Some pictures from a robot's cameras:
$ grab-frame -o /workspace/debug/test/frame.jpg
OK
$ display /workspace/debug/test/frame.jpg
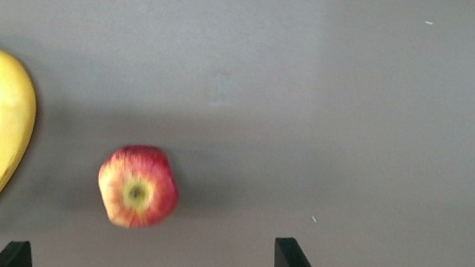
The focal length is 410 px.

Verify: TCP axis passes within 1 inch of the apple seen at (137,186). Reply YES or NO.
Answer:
NO
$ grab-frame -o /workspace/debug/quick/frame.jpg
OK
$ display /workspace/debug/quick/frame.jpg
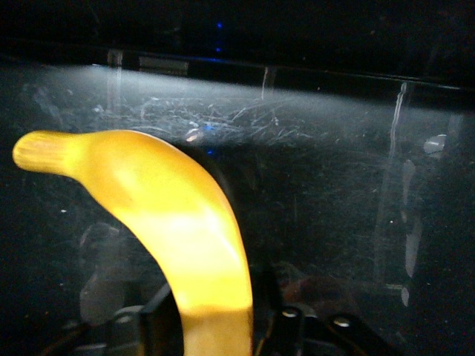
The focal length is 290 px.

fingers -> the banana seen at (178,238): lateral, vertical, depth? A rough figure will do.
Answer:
1 inch left / 2 inches up / 2 inches back
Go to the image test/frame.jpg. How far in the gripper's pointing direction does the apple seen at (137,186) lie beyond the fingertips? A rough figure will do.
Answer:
Roughly 7 inches
